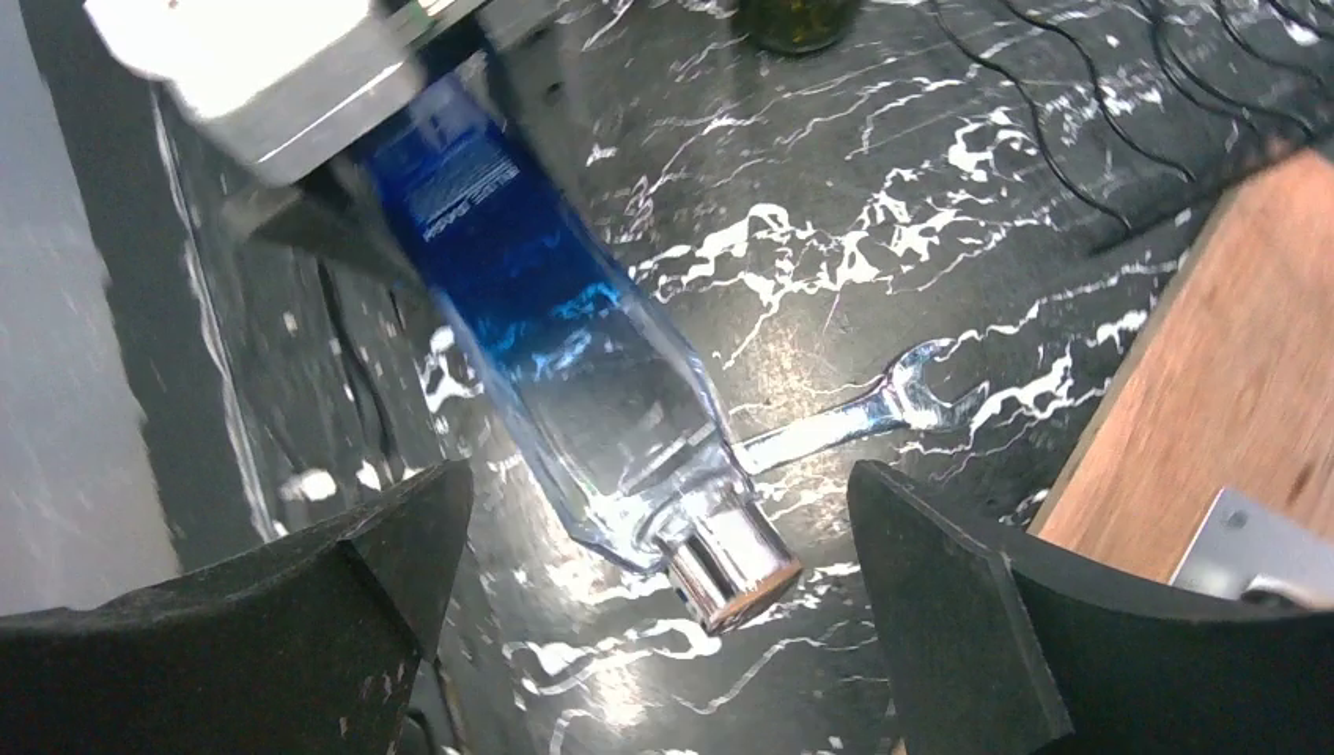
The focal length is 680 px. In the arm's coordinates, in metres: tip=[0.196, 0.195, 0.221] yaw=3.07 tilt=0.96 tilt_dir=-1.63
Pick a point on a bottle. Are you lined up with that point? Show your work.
Bottle: at (585, 362)
Where the gripper would land if lowered vertically: (665, 455)
Error right in the image ≈ -0.024 m
Error up in the image ≈ 0.032 m
Image right, in the arm's axes = (cos(yaw), sin(yaw)) = (cos(3.07), sin(3.07)) = (-0.997, 0.072)
Image up, in the arm's axes = (-sin(yaw), cos(yaw)) = (-0.072, -0.997)
Move = error right · image right + error up · image up = -0.024 · (-0.997, 0.072) + 0.032 · (-0.072, -0.997) = (0.022, -0.034) m
Target = tip + move = (0.196, 0.195) + (0.022, -0.034) = (0.218, 0.161) m
Distance to move = √(0.022² + (-0.034)²) = 0.040 m
Lined up (within 0.02 m)? 0.040 ≥ 0.02, so no
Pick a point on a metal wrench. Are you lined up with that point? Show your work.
Metal wrench: at (900, 405)
Where the gripper would land if lowered vertically: (665, 455)
Error right in the image ≈ 0.122 m
Error up in the image ≈ 0.026 m
Image right, in the arm's axes = (cos(yaw), sin(yaw)) = (cos(3.07), sin(3.07)) = (-0.997, 0.072)
Image up, in the arm's axes = (-sin(yaw), cos(yaw)) = (-0.072, -0.997)
Move = error right · image right + error up · image up = 0.122 · (-0.997, 0.072) + 0.026 · (-0.072, -0.997) = (-0.124, -0.017) m
Target = tip + move = (0.196, 0.195) + (-0.124, -0.017) = (0.072, 0.178) m
Distance to move = √((-0.124)² + (-0.017)²) = 0.125 m
Lined up (within 0.02 m)? 0.125 ≥ 0.02, so no
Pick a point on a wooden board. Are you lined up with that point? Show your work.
Wooden board: at (1215, 416)
Where the gripper would land if lowered vertically: (665, 455)
Error right in the image ≈ 0.273 m
Error up in the image ≈ 0.019 m
Image right, in the arm's axes = (cos(yaw), sin(yaw)) = (cos(3.07), sin(3.07)) = (-0.997, 0.072)
Image up, in the arm's axes = (-sin(yaw), cos(yaw)) = (-0.072, -0.997)
Move = error right · image right + error up · image up = 0.273 · (-0.997, 0.072) + 0.019 · (-0.072, -0.997) = (-0.274, 0.001) m
Target = tip + move = (0.196, 0.195) + (-0.274, 0.001) = (-0.078, 0.196) m
Distance to move = √((-0.274)² + 0.001²) = 0.274 m
Lined up (within 0.02 m)? 0.274 ≥ 0.02, so no
